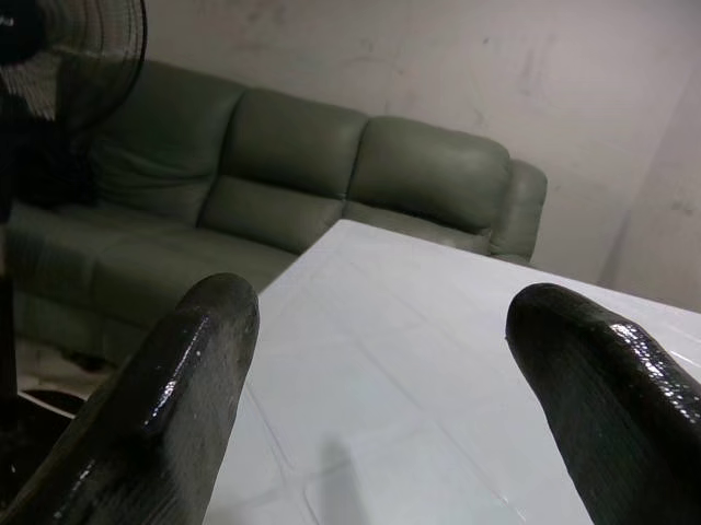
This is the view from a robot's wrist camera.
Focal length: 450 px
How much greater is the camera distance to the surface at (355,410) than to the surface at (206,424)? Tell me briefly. I'd say 22.1 cm.
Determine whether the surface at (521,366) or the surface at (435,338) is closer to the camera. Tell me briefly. The surface at (521,366) is the nearer one.
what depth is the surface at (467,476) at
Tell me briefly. 25.9 cm, roughly.
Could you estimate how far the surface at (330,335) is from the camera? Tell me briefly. Somewhere near 38.3 cm.
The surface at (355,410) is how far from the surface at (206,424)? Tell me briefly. The distance is about 23.4 cm.
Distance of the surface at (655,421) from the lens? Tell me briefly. About 6.0 cm from the camera.
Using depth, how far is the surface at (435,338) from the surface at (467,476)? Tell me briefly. About 17.8 cm apart.
